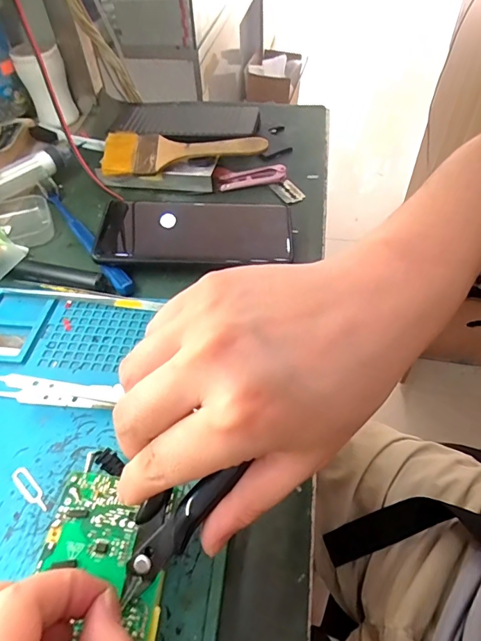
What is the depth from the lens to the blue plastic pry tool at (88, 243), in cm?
38.2
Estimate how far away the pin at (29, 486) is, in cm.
24.4
